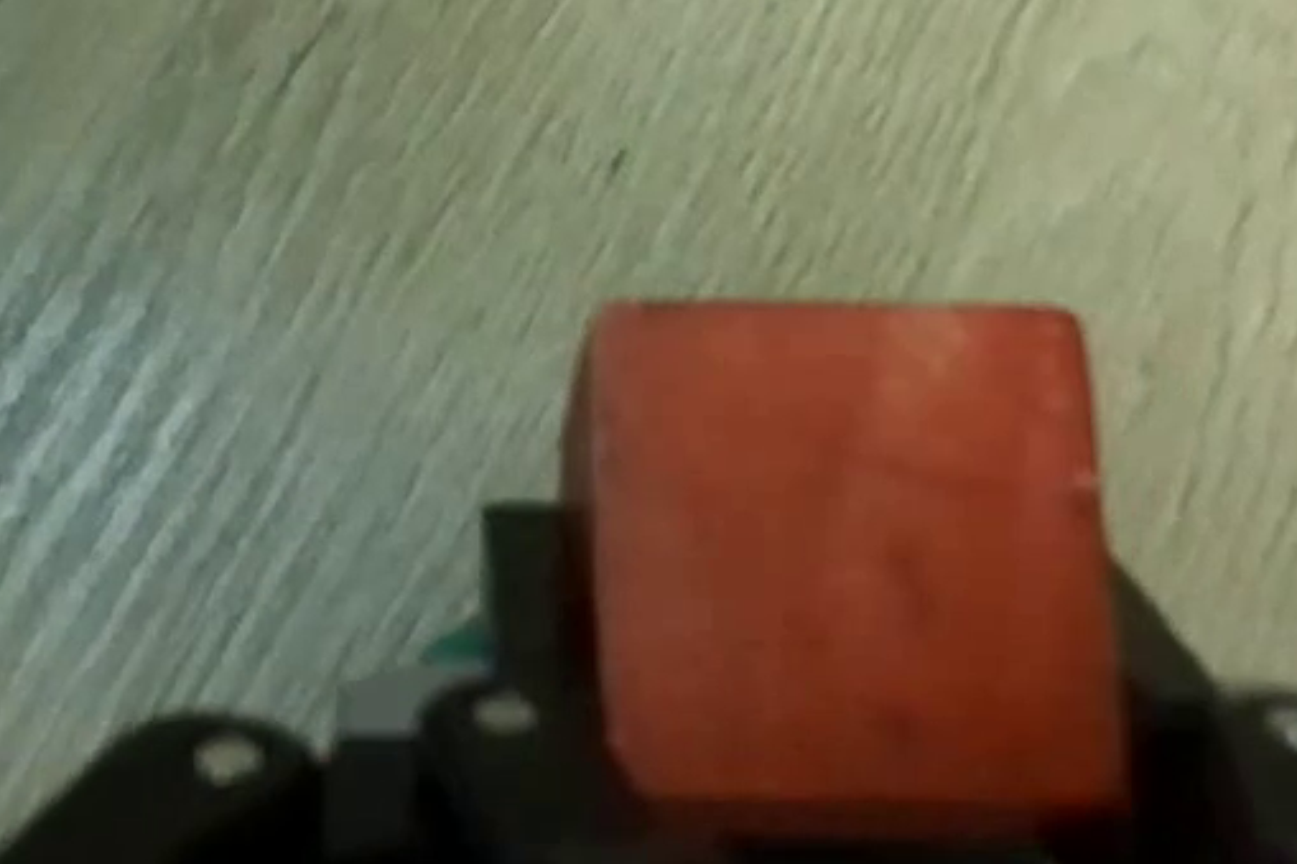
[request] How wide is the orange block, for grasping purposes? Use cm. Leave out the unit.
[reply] 3.9
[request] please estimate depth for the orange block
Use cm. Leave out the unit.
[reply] 14.7
